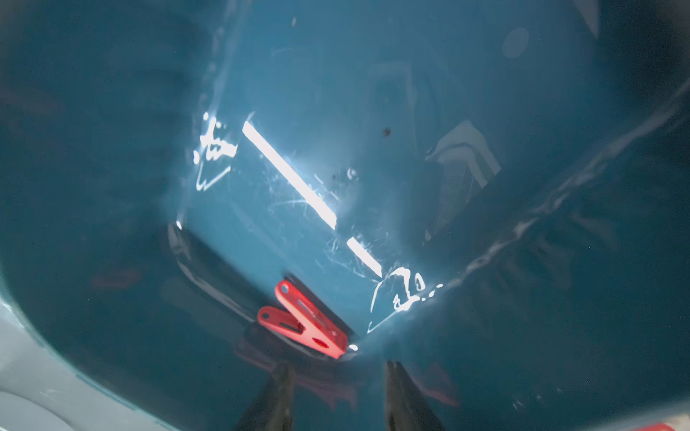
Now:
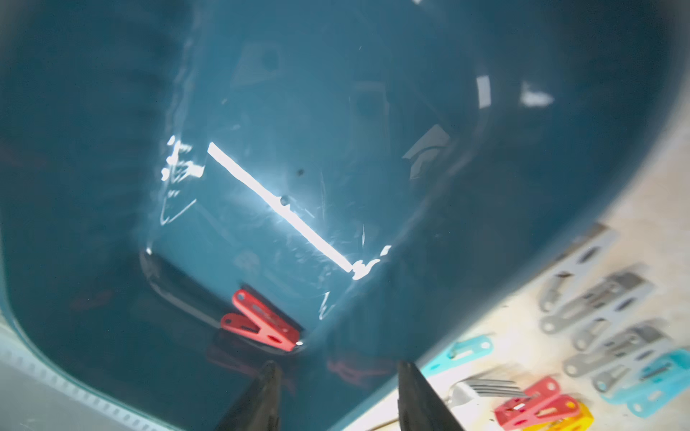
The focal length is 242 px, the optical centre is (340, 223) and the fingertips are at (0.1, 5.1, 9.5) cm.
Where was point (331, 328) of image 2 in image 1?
[392, 338]
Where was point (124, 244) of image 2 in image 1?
[150, 214]
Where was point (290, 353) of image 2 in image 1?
[336, 360]
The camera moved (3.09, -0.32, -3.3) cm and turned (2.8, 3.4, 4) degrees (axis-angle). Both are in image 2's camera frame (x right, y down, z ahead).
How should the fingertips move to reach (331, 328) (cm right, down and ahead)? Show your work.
In image 1: (392, 338)
Lens distortion: small
Without the rotation = (392, 338) rotated by (-2.8, -3.4, -4) degrees = (387, 348)
Shift in x = 387 − 331 = 56 px
Pixels from centre = 387 − 340 = 47 px
Depth = (focal length × move right − pixels from centre × move ahead) ÷ shift = (242 × 3.09 − 47 × (-3.3)) ÷ 56 = (747.78 − (-155.1)) ÷ 56 = 902.88 ÷ 56 = 16.1 cm
Right of the camera ≈ -0.6 cm
Down from the camera ≈ 6.5 cm
From the fingertips = (right, down, depth) − fingertips = (-0.6, 6.5, 16.1) − (0.1, 5.1, 9.5) = (-0.7, 1.4, 6.6) cm
Between the fingers? no
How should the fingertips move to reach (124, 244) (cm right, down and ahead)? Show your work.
In image 1: (150, 214)
Lens distortion: small
Without the rotation = (150, 214) rotated by (-2.8, -3.4, -4) degrees = (126, 240)
Shift in y = 240 − 244 = -4 px, too small to triangulate
Depth ≈ 14.9 cm
Right of the camera ≈ -13.3 cm
Down from the camera ≈ 1.1 cm
From the fingertips = (right, down, depth) − fingertips = (-13.3, 1.1, 14.9) − (0.1, 5.1, 9.5) = (-13.4, -4.0, 5.4) cm
Between the fingers? no
